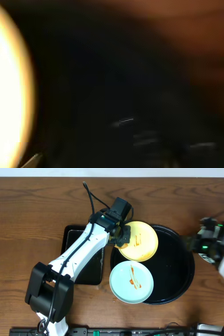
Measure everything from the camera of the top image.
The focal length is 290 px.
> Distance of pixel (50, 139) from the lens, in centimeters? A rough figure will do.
22 centimeters
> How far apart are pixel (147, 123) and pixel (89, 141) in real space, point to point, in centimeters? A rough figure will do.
4 centimeters
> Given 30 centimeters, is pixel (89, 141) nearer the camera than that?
yes
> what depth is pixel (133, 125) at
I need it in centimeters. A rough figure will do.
20 centimeters
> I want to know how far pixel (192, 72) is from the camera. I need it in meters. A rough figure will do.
0.19 meters
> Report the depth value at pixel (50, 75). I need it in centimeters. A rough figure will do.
23 centimeters
